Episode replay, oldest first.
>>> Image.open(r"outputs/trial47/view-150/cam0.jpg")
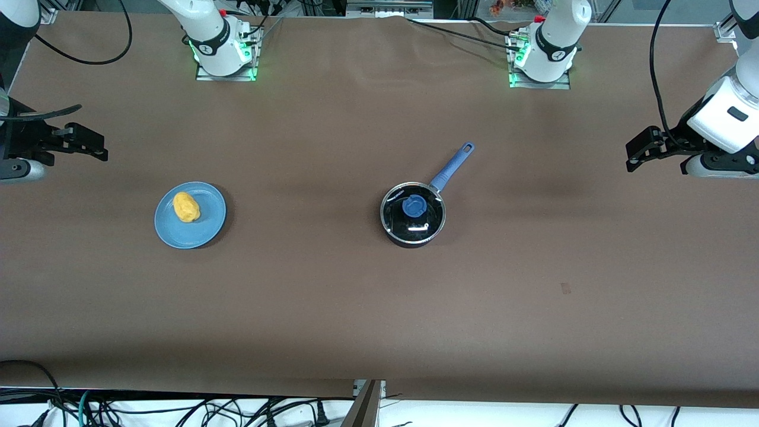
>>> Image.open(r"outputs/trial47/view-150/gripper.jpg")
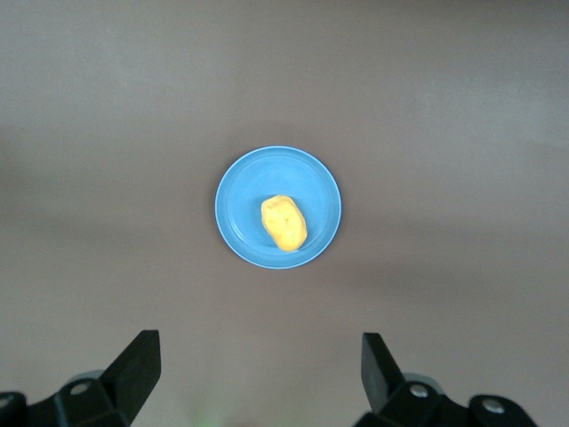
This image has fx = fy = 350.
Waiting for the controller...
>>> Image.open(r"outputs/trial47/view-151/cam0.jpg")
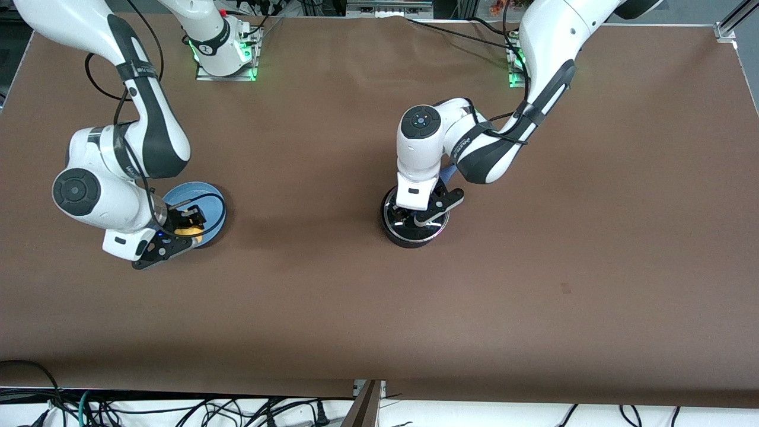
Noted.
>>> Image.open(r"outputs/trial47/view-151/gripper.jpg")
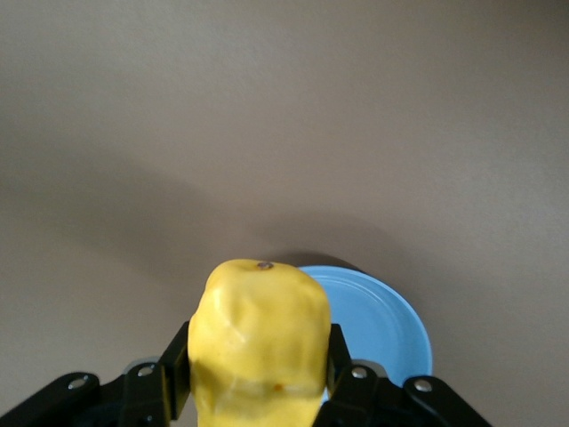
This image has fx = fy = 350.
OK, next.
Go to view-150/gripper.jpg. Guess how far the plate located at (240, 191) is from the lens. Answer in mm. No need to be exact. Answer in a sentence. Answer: The camera is 552 millimetres from the plate located at (240, 191).
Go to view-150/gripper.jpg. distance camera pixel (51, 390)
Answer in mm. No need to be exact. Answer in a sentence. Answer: The camera is 645 millimetres from pixel (51, 390).
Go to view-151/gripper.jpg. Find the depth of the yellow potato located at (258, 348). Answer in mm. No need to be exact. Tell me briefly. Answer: Estimated at 124 millimetres.
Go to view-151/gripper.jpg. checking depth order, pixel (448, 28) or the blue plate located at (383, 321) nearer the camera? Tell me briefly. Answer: Closer: pixel (448, 28)
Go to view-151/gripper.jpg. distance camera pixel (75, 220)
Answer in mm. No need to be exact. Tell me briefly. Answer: About 305 millimetres.
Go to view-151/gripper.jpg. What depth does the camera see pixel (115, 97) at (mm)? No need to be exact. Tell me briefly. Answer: Roughly 281 millimetres.
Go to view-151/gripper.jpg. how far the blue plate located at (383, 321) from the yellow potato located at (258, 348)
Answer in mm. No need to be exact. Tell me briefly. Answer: Approximately 215 millimetres.
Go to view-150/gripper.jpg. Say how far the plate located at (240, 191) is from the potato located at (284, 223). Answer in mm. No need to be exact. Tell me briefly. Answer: About 94 millimetres apart.
